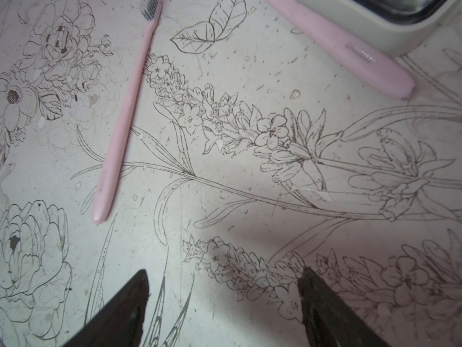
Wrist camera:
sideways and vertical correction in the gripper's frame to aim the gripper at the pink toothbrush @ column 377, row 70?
Shift 9 centimeters to the right and 9 centimeters up.

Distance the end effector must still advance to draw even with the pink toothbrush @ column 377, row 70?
Estimated 6 centimeters.

